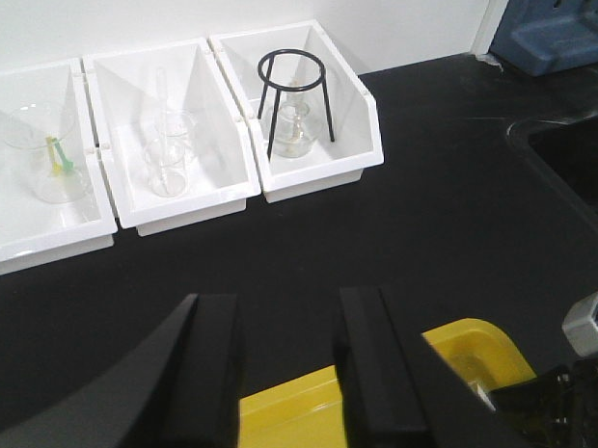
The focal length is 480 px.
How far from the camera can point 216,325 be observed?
0.334 feet

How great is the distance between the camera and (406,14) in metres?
0.721

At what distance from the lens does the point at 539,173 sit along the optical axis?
0.665 meters

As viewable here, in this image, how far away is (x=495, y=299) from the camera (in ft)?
1.772

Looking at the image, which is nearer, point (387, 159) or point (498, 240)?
point (498, 240)

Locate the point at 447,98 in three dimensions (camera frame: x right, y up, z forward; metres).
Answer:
(0.234, 0.199, 0.751)

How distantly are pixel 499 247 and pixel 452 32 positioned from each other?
400 millimetres

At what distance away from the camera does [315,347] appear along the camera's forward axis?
49.1 centimetres

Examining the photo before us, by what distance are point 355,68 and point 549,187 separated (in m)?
0.338

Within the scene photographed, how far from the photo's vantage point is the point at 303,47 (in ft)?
2.182

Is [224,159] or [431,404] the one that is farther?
[224,159]

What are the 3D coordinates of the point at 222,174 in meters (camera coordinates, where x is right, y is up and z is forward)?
(-0.099, 0.064, 0.607)

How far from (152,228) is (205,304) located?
464 millimetres

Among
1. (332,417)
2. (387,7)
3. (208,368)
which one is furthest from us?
(387,7)

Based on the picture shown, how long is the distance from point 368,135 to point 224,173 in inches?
7.44

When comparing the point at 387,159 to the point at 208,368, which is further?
the point at 387,159

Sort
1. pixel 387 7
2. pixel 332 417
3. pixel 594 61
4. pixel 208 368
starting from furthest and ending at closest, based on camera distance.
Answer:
1. pixel 594 61
2. pixel 387 7
3. pixel 332 417
4. pixel 208 368

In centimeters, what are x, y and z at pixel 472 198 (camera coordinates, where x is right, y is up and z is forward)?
(22.7, 3.3, 62.9)

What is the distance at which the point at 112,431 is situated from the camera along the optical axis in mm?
65

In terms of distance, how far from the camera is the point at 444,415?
0.074m

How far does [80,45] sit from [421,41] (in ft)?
1.703

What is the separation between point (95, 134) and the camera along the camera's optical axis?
1.685 feet

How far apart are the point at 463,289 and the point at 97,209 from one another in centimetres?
40.9
